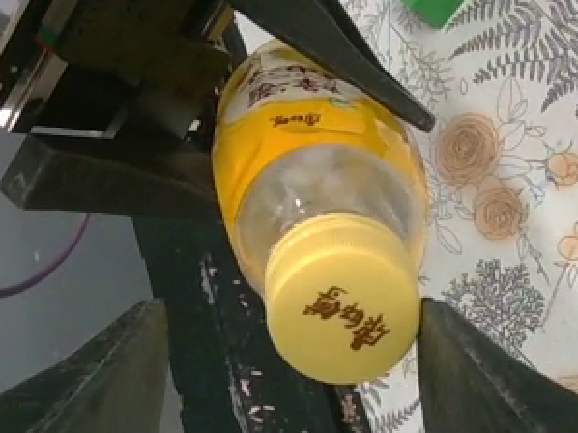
If the photo were read like a map with north at the top, which of the yellow cap at pixel (x=341, y=275) or the bottle at pixel (x=319, y=171) would be further north?

the bottle

Would the yellow cap at pixel (x=341, y=275) have a bigger row number than the bottle at pixel (x=319, y=171) in an image array where row 0 is the top?

yes

